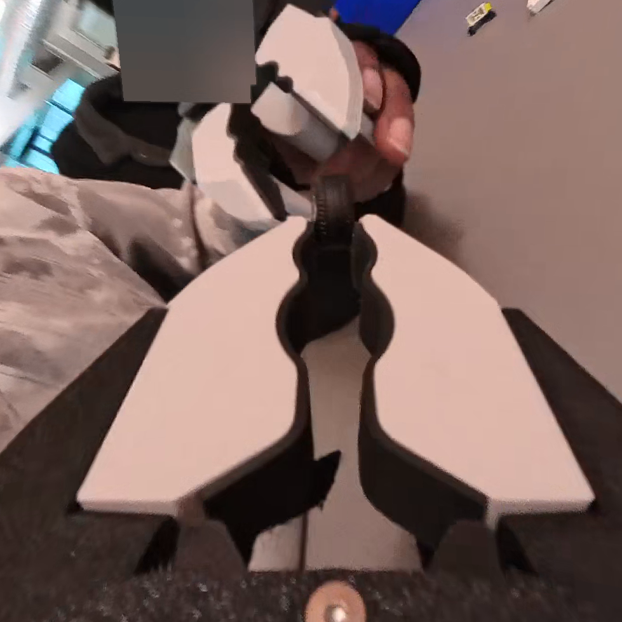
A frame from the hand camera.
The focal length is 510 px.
How much distance lies between the surface at x=42, y=577 and the surface at x=337, y=428, point to point?
A) 40 cm
B) 24 cm
-> B
Along the viewing direction, how far away is the surface at x=136, y=387?
A) 8 cm
B) 17 cm
C) 4 cm
-> A
Estimate depth: the surface at x=180, y=134.
A) 12 cm
B) 50 cm
C) 101 cm
D) 24 cm
-> D
Checking: how far is the surface at x=129, y=379 from my camera right now?
A) 19 cm
B) 12 cm
C) 6 cm
D) 8 cm
-> D
